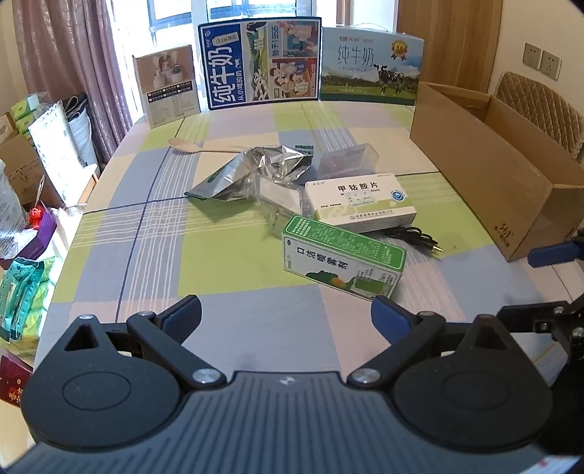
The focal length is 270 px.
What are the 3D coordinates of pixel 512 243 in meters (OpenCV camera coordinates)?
(0.276, 0.013, 0.250)

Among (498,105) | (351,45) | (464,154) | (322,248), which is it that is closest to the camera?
(322,248)

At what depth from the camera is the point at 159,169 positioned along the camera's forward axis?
425 millimetres

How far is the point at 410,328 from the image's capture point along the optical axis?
3.74 inches

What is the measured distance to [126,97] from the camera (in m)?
1.182

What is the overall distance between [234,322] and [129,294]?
0.418 ft

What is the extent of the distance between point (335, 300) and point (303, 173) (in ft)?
0.664

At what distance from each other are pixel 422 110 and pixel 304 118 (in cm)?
24.5

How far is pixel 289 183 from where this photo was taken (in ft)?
1.138

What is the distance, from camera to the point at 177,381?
62mm

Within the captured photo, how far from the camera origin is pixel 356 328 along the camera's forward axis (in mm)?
236

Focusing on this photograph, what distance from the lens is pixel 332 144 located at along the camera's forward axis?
46.5 centimetres

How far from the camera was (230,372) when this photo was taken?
0.210 m

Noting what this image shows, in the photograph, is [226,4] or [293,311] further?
[226,4]

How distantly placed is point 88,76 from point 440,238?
162.7 centimetres

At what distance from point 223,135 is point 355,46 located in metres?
0.367

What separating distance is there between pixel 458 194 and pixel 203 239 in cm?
38.4

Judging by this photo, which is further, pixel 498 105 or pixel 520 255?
pixel 498 105

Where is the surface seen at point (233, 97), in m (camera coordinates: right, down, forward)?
(-0.124, -0.312, 0.567)

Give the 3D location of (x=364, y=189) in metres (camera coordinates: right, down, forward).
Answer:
(0.089, -0.050, 0.303)

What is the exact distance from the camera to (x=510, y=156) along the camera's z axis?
0.231m

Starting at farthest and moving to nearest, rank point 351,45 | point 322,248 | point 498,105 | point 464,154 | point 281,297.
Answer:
point 351,45 > point 498,105 > point 464,154 > point 281,297 > point 322,248

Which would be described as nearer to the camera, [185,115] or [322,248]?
[322,248]
